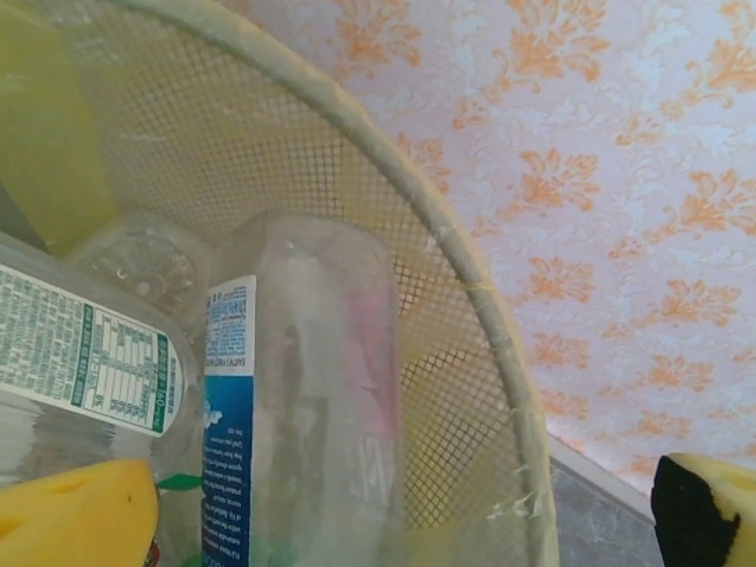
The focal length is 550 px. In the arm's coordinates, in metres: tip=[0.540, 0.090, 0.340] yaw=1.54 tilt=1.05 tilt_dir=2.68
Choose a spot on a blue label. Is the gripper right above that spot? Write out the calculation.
Blue label: at (227, 482)
Spot straight below the gripper: (248, 508)
Offset right in the picture ~ -0.003 m
Offset up in the picture ~ 0.007 m
Picture right, in the arm's axes = (cos(yaw), sin(yaw)) = (cos(1.54), sin(1.54)) = (0.031, 1.000)
Picture up, in the arm's axes = (-sin(yaw), cos(yaw)) = (-1.000, 0.031)
Move = offset right * picture right + offset up * picture up = -0.003 * (0.031, 1.000) + 0.007 * (-1.000, 0.031) = (-0.007, -0.003) m
Goal = tip + move = (0.540, 0.090) + (-0.007, -0.003) = (0.533, 0.087) m
Length of the move = sqrt((-0.007)**2 + (-0.003)**2) = 0.008 m
Lined up (within 0.02 m)? 0.008 < 0.02, so yes
